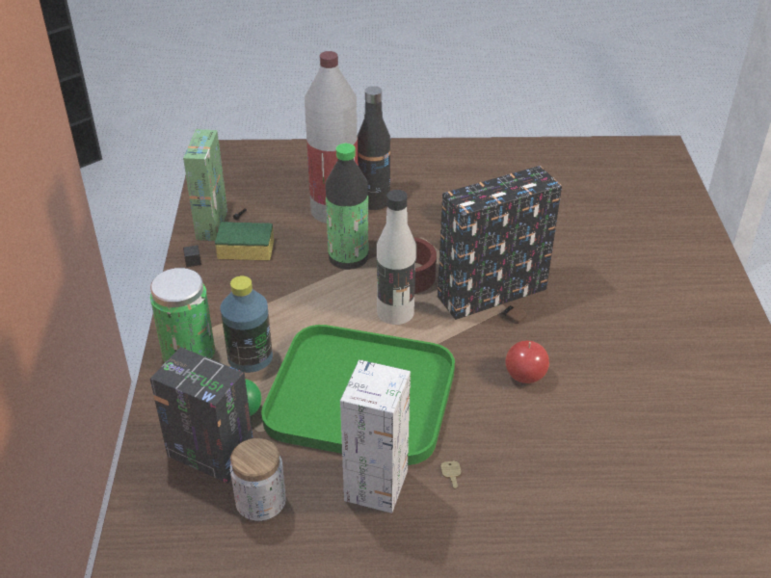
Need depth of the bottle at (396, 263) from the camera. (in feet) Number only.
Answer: 4.8
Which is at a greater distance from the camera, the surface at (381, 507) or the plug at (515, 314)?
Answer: plug at (515, 314)
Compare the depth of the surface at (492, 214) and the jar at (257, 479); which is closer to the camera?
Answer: jar at (257, 479)
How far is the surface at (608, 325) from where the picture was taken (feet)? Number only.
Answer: 5.1
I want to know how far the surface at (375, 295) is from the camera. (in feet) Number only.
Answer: 5.2
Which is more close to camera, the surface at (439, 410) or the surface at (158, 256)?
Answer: surface at (439, 410)
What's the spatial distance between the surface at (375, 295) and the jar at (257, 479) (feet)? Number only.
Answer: 1.6
